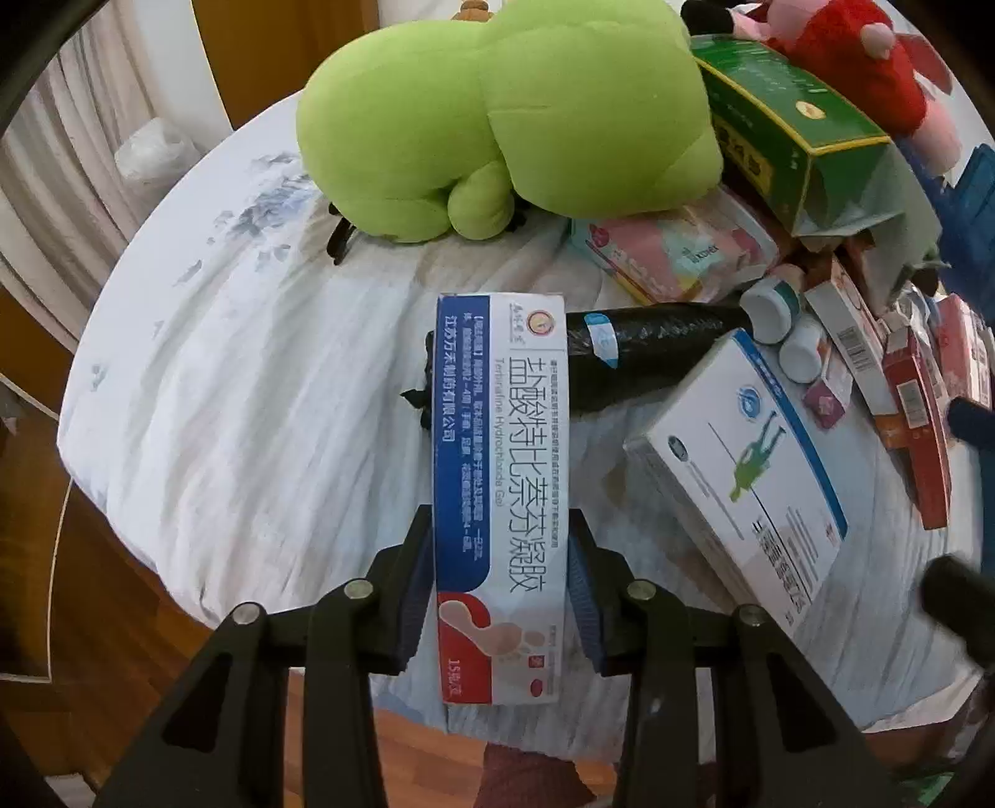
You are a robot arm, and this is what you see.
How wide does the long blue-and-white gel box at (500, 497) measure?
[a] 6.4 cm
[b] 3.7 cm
[b]
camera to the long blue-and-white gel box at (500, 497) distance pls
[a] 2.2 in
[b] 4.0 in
[b]
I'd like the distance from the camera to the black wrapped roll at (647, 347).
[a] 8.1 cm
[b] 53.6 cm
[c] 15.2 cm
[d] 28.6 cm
[c]
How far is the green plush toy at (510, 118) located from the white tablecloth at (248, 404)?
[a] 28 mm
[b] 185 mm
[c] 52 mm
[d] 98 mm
[b]
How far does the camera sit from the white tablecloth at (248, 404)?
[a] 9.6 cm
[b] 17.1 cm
[b]
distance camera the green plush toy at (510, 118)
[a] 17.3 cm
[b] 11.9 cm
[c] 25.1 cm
[b]
